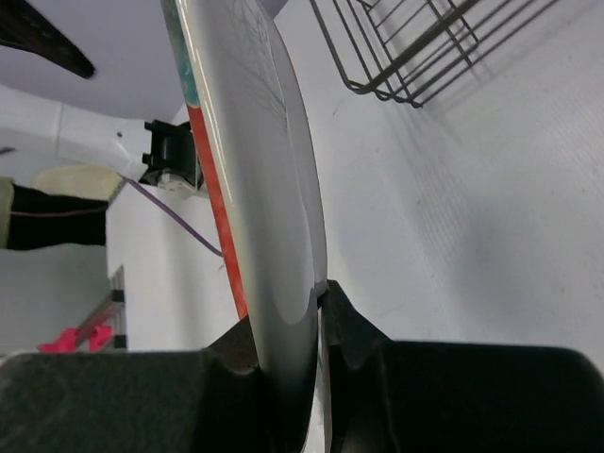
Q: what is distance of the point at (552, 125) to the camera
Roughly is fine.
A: 30cm
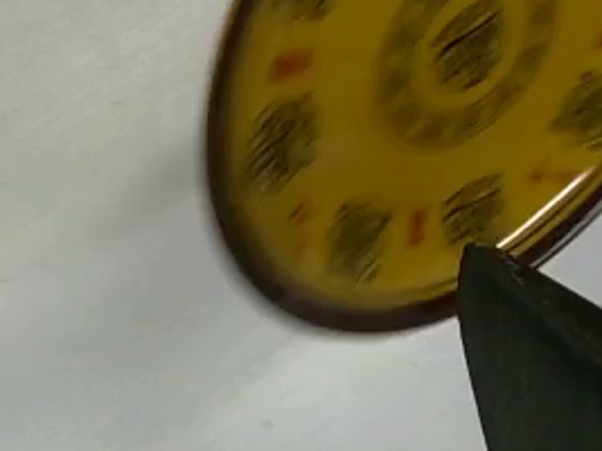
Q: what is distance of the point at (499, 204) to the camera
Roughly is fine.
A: 23cm
